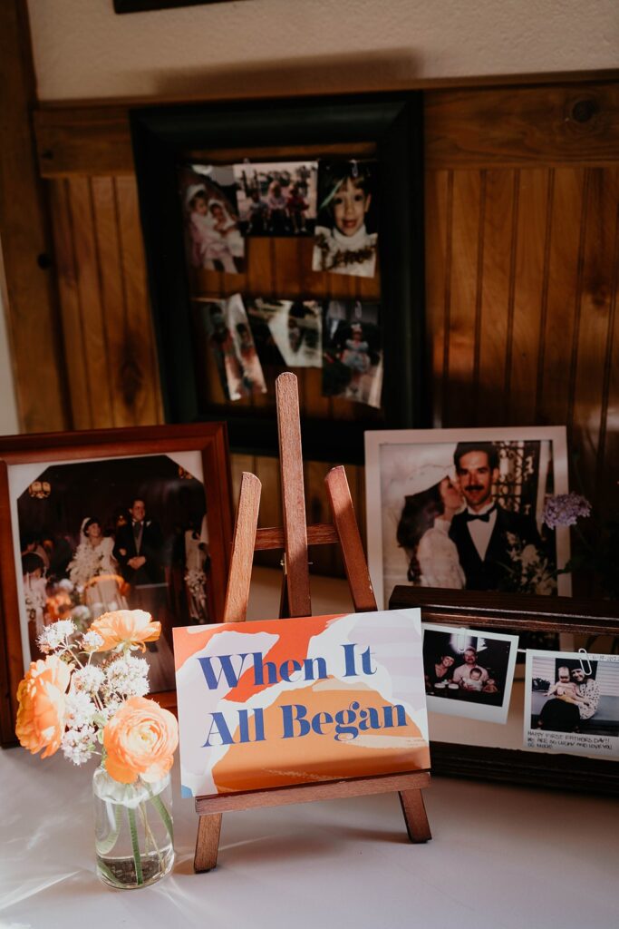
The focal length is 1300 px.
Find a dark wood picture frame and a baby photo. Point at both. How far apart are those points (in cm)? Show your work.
Dark wood picture frame: at (283, 142), depth ≈ 156.1 cm
Baby photo: at (346, 219), depth ≈ 157.2 cm
Offset in the image plane ≈ 11.7 cm
Depth offset = 157.2 − 156.1 = 1.1 cm
Distance = √(offset in the image plane² + depth offset²) = √(11.7² + 1.1²) = 11.8 cm
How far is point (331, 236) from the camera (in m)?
1.587
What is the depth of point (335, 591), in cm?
168.6
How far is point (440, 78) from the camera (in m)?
1.506
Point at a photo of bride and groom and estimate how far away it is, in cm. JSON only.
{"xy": [464, 511], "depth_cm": 154.5}
